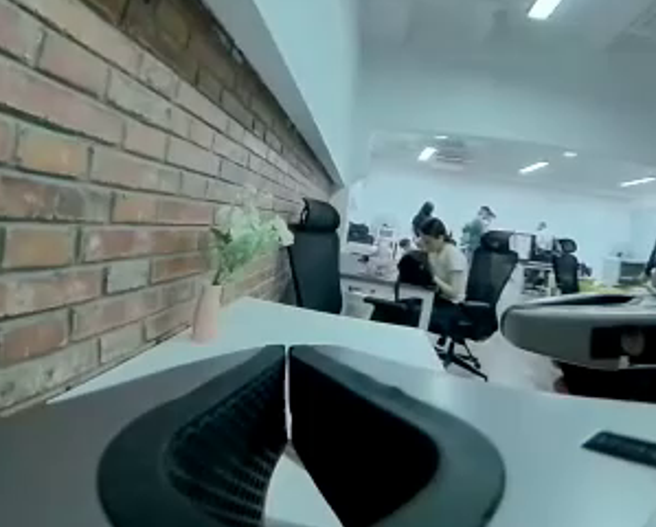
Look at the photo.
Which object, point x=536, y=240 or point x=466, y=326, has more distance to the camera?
point x=536, y=240
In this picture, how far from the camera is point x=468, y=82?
288 cm
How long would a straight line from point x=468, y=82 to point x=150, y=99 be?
333 cm
